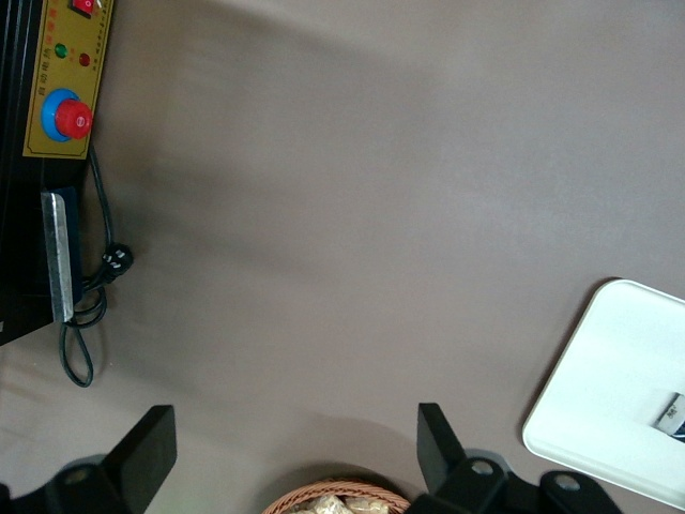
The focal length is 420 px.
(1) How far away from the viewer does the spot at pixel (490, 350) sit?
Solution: About 53.7 cm
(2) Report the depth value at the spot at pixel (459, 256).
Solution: About 51.6 cm
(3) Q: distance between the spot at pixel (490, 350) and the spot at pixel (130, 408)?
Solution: About 51.0 cm
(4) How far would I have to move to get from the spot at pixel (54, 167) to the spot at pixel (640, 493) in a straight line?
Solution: About 84.5 cm
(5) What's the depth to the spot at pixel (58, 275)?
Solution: About 46.6 cm
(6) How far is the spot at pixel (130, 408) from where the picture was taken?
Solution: About 59.3 cm
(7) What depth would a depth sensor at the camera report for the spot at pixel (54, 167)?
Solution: About 46.0 cm
